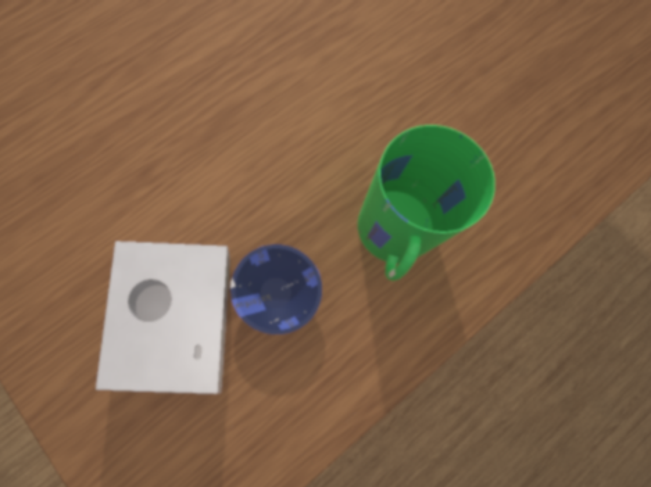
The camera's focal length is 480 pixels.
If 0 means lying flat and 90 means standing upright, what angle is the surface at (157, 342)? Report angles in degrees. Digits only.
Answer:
0
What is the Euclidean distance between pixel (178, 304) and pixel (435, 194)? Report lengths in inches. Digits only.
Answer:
10.9
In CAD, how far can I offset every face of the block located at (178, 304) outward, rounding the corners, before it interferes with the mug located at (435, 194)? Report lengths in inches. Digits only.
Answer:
5.3
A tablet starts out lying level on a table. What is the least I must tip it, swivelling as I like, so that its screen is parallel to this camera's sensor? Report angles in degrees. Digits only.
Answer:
18
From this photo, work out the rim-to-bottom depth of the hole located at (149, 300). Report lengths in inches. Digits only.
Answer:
1.1
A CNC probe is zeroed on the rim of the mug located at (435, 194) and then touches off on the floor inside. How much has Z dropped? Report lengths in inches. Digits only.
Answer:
4.9
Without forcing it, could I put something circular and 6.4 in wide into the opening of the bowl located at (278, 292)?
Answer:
no
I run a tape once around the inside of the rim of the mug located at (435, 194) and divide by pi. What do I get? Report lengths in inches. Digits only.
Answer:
3.7
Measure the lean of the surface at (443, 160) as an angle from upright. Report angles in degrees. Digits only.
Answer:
3
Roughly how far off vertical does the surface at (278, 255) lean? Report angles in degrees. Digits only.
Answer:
43
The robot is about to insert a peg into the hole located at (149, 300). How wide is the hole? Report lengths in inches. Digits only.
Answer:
1.6
